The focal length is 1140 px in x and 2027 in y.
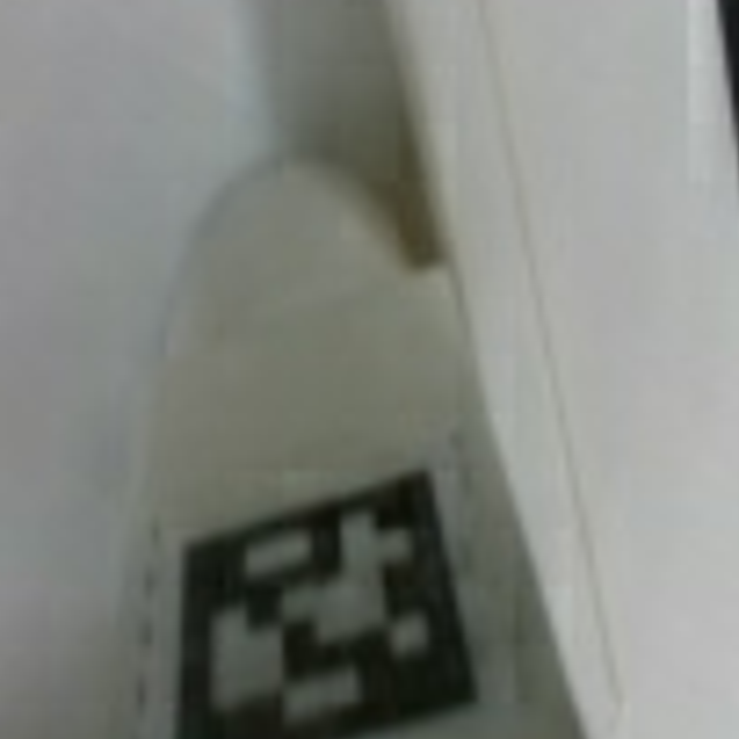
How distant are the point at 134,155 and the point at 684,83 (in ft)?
0.209

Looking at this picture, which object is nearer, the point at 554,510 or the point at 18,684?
the point at 554,510

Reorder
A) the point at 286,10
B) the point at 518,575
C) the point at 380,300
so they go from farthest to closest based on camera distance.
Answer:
the point at 286,10, the point at 380,300, the point at 518,575

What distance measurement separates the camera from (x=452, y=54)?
4.52 inches

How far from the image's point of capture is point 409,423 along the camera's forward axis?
0.315 feet

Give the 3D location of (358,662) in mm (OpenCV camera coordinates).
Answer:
(-1, 11, 77)

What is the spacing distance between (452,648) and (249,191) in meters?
0.068

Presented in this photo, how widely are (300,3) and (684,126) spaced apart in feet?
0.150

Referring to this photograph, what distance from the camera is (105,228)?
14.0 centimetres

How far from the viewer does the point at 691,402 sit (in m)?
0.126

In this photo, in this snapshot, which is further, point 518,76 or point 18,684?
point 18,684

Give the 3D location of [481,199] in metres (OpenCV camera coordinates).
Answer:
(0.011, -0.010, 0.118)

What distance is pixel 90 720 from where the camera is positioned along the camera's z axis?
153mm

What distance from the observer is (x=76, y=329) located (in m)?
0.142

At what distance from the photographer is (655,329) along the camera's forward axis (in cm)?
12.4

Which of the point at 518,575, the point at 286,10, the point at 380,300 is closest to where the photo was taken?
the point at 518,575

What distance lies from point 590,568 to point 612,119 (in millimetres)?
29

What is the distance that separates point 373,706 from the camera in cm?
7.4

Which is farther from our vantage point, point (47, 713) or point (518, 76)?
point (47, 713)

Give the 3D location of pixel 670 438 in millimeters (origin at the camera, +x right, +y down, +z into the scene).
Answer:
(33, 4, 127)

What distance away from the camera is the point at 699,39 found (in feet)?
0.386

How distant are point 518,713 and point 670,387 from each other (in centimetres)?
5.9
